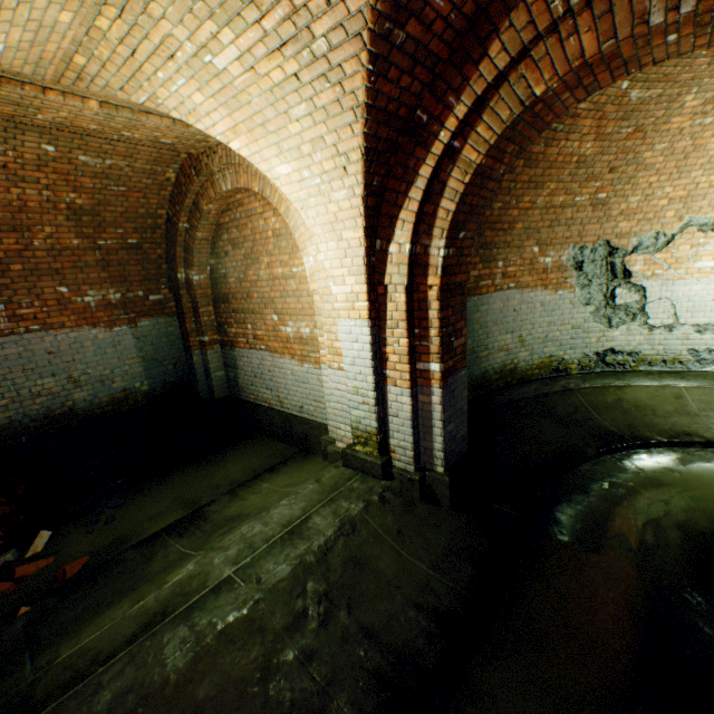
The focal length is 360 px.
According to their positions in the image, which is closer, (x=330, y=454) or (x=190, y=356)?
(x=330, y=454)

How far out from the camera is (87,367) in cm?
611

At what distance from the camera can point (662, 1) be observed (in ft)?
7.04

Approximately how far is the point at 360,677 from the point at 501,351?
487 centimetres

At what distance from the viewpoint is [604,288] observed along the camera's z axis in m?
6.16

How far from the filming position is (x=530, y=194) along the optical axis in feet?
17.1

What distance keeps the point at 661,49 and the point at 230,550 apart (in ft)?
17.1

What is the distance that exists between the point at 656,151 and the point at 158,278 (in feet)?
27.2

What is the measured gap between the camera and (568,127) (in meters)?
4.51

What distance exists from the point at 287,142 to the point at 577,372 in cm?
615

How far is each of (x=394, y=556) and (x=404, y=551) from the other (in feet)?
0.40

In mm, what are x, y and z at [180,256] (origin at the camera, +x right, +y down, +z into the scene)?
(-3231, -1845, 6523)

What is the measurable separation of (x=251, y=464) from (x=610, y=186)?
23.1ft

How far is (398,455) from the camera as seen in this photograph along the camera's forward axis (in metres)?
4.20

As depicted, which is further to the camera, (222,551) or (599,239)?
(599,239)

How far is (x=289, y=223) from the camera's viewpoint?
4.64 meters

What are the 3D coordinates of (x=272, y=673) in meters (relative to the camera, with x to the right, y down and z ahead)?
(-0.58, 2.17, 2.45)

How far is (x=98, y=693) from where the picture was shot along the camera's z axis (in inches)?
87.6

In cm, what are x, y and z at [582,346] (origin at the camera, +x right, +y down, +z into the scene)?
(407, -19, 643)

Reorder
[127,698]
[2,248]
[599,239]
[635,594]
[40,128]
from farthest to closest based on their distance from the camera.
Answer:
[599,239] → [2,248] → [40,128] → [635,594] → [127,698]

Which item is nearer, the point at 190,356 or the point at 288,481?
the point at 288,481

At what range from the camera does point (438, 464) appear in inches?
159

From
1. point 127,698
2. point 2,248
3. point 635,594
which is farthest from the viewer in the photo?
point 2,248
